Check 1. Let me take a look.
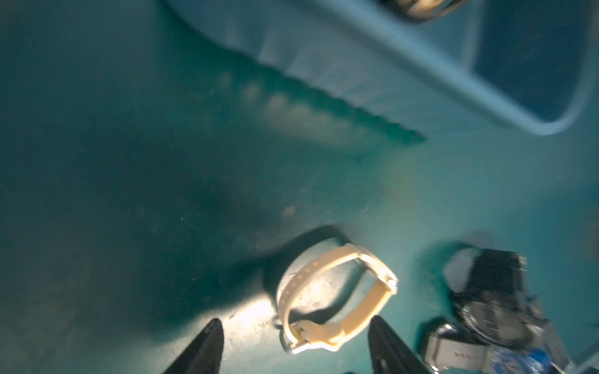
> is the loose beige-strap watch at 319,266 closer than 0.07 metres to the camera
no
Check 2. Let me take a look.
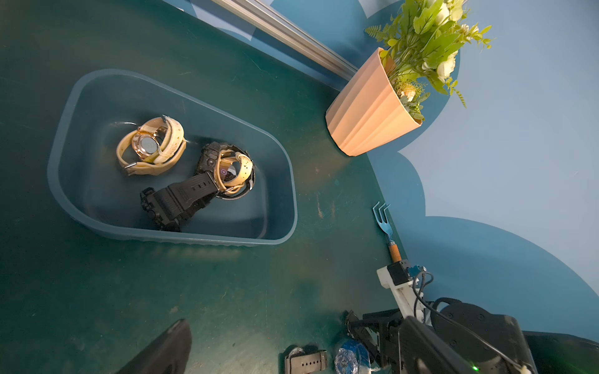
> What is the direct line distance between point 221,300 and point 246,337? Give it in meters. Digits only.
0.055
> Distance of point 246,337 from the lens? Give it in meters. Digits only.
0.263
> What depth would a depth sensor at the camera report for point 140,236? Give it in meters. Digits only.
0.177
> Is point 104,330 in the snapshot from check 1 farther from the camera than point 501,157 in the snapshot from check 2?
no
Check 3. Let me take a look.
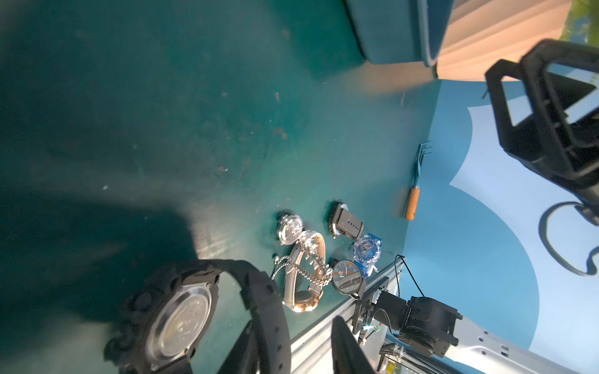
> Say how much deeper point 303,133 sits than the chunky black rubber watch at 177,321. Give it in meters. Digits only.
0.084
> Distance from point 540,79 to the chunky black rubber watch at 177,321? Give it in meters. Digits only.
0.240
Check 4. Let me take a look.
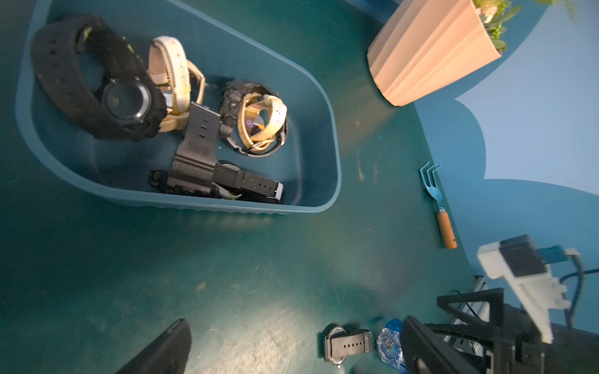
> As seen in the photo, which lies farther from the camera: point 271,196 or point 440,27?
point 440,27
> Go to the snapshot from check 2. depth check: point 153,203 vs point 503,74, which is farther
point 503,74
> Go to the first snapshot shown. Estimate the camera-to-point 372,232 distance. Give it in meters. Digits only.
0.151
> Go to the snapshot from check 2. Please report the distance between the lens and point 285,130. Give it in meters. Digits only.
0.446
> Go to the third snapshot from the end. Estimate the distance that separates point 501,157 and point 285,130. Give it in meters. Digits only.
0.541
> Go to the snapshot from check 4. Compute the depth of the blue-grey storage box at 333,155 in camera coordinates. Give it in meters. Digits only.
0.246
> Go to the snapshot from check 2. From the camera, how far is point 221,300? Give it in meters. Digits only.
0.258
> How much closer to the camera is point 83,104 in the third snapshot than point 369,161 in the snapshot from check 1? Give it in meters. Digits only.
0.067
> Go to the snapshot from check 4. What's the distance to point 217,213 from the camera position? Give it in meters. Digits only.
0.218
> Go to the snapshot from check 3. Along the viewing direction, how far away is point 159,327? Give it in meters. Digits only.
0.088
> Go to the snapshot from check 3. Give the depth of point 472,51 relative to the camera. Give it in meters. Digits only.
0.426
